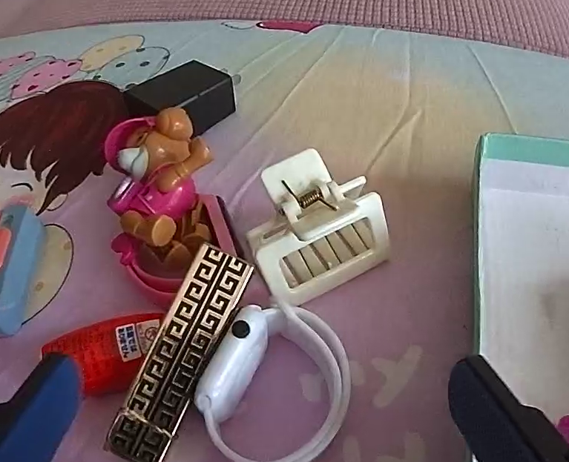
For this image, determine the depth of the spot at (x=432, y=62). ~27.4 cm
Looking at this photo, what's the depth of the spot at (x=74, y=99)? ~29.2 cm
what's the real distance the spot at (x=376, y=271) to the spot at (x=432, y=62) ~16.7 cm
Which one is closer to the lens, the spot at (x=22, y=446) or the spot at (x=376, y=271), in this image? The spot at (x=22, y=446)
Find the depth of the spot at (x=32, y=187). ~23.9 cm
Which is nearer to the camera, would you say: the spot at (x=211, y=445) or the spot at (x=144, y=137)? The spot at (x=211, y=445)
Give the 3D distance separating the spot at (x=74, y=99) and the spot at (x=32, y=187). ~8.7 cm
